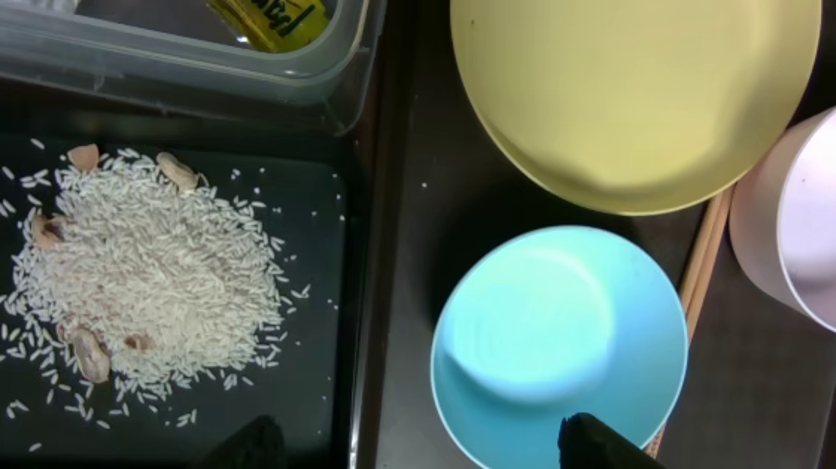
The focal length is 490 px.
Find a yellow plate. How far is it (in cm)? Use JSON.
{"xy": [635, 94], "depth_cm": 24.9}
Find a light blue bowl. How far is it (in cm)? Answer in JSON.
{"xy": [559, 343], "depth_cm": 26.0}
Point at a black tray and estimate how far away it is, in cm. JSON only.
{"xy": [103, 468], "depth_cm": 24.0}
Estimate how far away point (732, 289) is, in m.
0.271
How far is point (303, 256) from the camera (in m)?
0.240
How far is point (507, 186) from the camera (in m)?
0.248
